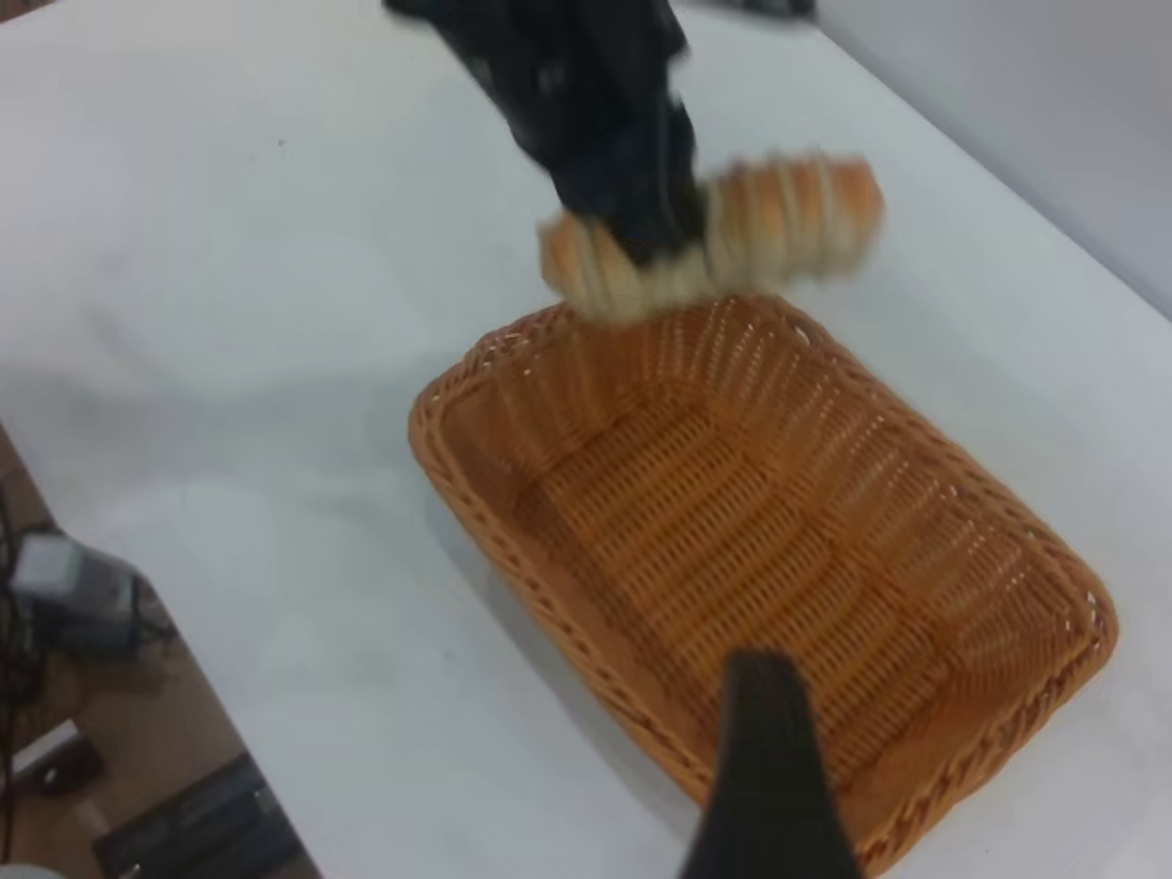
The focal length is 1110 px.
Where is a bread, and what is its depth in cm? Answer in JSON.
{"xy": [788, 213], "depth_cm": 40.8}
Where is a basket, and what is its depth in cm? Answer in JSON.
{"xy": [788, 550], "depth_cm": 58.1}
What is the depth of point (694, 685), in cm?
54.4
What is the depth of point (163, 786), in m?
1.342
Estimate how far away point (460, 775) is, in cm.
53.7
